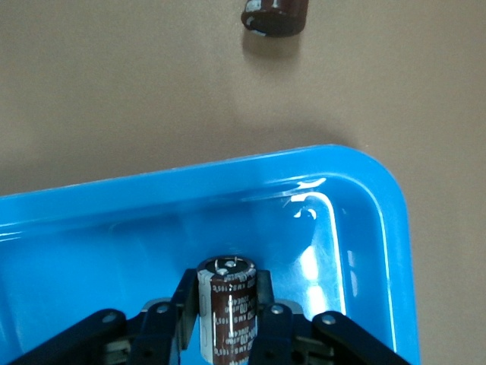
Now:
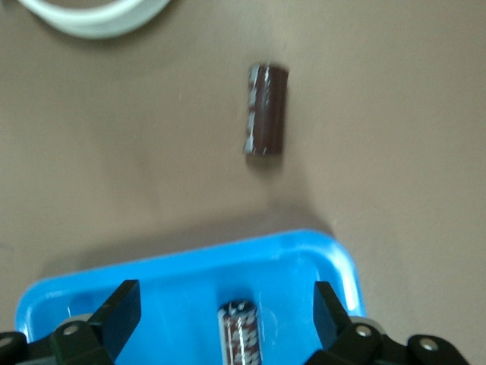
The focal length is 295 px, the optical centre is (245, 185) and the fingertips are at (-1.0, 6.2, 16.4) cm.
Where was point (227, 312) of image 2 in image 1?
[214, 273]
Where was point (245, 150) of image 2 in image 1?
[248, 9]
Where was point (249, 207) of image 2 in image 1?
[244, 119]
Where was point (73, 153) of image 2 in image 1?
out of view
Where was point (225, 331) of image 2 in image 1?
[211, 301]
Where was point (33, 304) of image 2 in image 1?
out of view
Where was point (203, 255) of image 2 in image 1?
[174, 177]
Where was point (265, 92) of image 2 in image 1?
out of view
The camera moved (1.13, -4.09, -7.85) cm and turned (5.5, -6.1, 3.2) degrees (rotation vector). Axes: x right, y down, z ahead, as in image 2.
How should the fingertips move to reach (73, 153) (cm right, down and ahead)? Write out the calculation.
Same point in image 1: out of view, so can't triangulate
Estimated depth ≈ 24.9 cm
Right of the camera ≈ -14.7 cm
Down from the camera ≈ -2.7 cm
From the fingertips = (right, down, depth) - fingertips = (-14.7, -2.7, 24.9) - (-1.0, 6.2, 16.4) = (-13.7, -8.9, 8.5) cm
Between the fingers? no
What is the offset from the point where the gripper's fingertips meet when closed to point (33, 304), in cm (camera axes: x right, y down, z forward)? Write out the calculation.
Same point in image 1: out of view, so can't triangulate
Estimated depth ≈ 22.5 cm
Right of the camera = (x - centre x) × depth / focal length = (33 - 245) × 22.5 / 295 = -16.2 cm
Down from the camera = (y - centre y) × depth / focal length = (304 - 185) × 22.5 / 295 = 9.1 cm
From the fingertips = (right, down, depth) - fingertips = (-16.2, 9.1, 22.5) - (-1.0, 6.2, 16.4) = (-15.2, 2.9, 6.1) cm
Between the fingers? no
